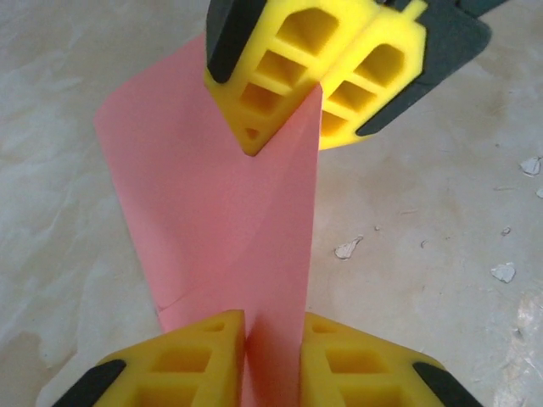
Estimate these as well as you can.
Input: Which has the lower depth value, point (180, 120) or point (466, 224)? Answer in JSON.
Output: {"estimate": "point (466, 224)"}
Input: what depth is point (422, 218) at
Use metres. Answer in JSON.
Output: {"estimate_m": 0.127}
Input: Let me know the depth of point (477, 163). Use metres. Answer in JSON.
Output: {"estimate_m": 0.135}
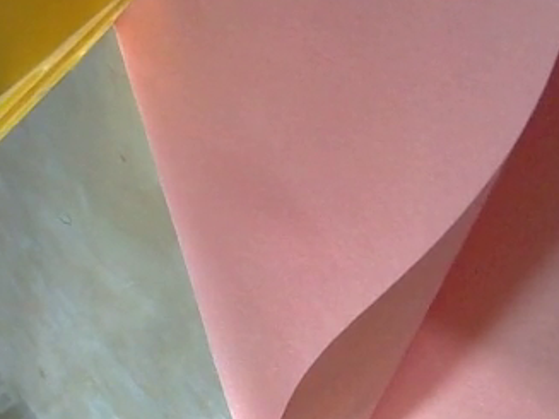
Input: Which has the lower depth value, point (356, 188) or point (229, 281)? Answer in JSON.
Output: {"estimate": "point (356, 188)"}
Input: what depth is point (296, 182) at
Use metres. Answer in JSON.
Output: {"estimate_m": 0.116}
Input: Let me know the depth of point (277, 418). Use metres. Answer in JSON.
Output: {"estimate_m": 0.150}
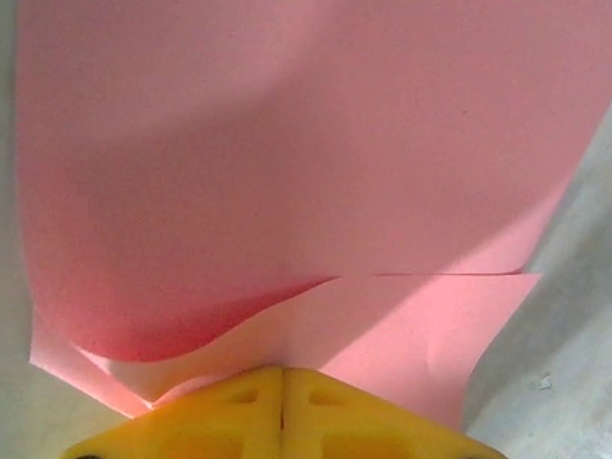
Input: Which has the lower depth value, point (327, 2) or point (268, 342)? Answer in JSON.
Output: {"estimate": "point (327, 2)"}
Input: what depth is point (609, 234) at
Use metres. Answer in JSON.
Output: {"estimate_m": 0.158}
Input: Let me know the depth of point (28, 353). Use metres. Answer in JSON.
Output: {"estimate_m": 0.064}
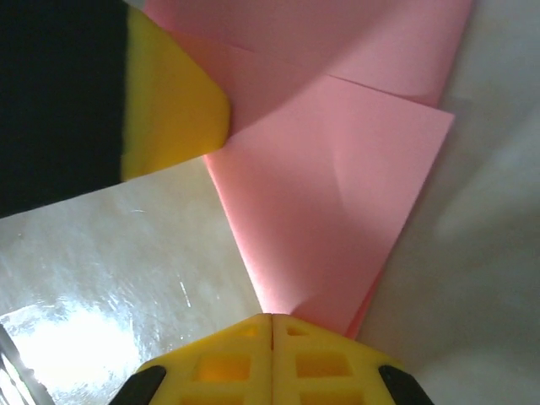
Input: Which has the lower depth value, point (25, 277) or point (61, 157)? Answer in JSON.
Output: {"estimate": "point (61, 157)"}
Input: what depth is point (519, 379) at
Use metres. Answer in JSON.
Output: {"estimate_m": 0.071}
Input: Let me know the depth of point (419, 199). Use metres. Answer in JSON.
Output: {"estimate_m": 0.077}
